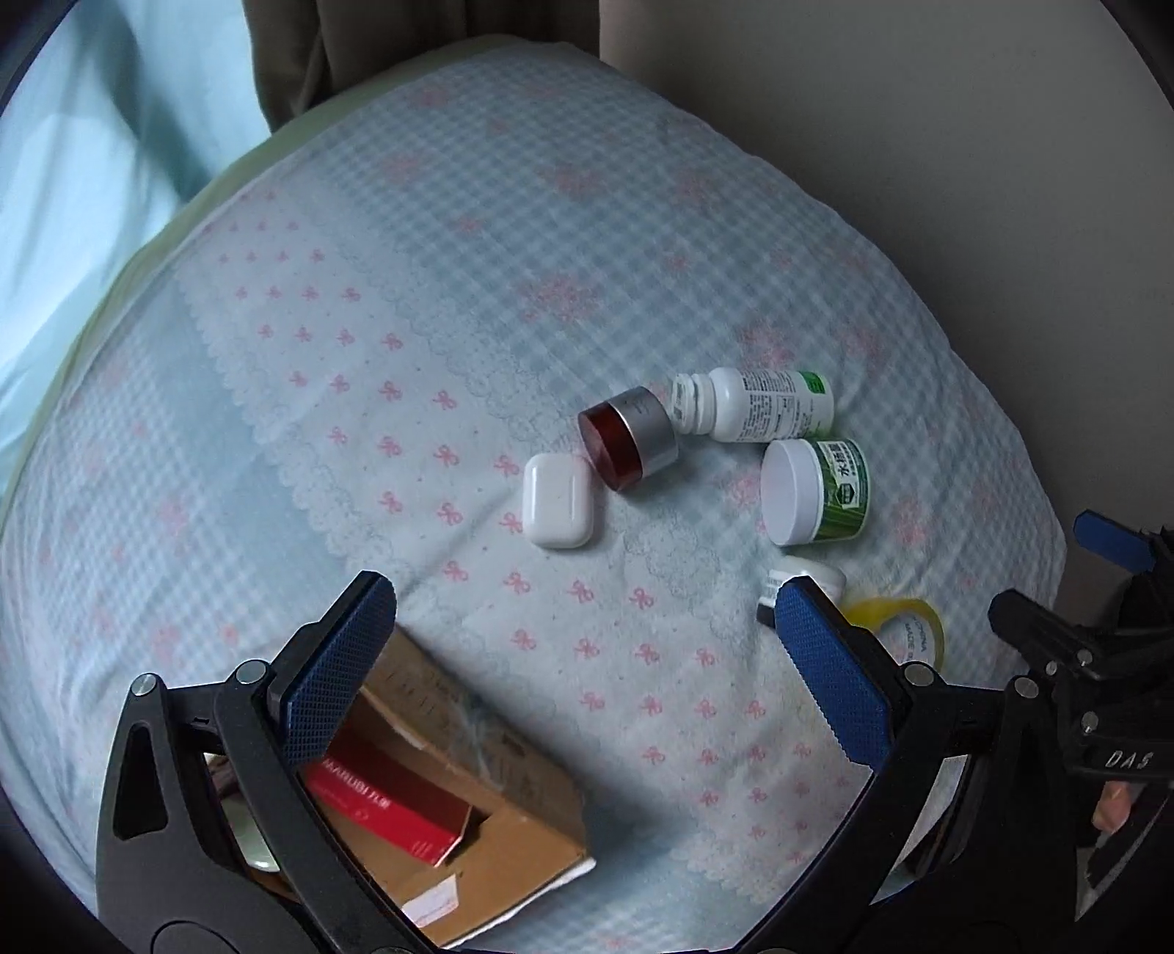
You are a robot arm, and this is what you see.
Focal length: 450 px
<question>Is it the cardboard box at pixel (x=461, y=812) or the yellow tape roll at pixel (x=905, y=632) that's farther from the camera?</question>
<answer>The yellow tape roll.</answer>
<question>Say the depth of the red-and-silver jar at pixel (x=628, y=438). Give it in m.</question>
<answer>0.252m.</answer>
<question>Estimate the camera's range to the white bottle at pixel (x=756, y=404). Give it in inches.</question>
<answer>10.4in.</answer>
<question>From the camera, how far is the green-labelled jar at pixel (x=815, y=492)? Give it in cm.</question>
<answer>24.2cm.</answer>
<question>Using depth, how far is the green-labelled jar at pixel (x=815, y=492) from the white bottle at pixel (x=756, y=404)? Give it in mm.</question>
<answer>65mm.</answer>
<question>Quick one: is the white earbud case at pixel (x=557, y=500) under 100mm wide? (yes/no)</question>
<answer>Yes.</answer>
